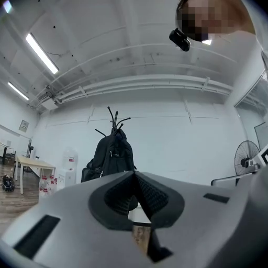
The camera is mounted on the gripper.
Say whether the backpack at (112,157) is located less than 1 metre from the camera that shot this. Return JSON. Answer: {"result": true}
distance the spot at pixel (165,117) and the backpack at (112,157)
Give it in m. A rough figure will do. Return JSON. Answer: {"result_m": 1.4}
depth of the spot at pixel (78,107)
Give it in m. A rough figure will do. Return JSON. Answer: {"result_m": 2.2}
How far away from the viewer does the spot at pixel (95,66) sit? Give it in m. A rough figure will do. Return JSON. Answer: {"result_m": 1.8}
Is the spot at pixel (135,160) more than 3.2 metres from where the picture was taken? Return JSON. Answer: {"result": false}
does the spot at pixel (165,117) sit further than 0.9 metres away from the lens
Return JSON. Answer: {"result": true}
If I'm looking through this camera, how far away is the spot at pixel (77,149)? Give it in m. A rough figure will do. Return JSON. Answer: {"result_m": 1.6}
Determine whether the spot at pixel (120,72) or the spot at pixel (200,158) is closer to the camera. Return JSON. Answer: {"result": "spot at pixel (200,158)"}
